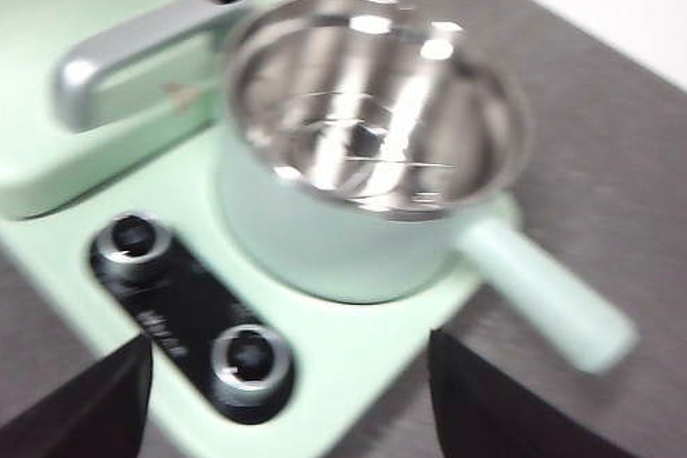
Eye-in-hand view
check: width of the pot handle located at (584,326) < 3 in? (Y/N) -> Y
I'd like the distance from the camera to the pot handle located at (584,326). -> The pot handle located at (584,326) sits about 28 cm away.
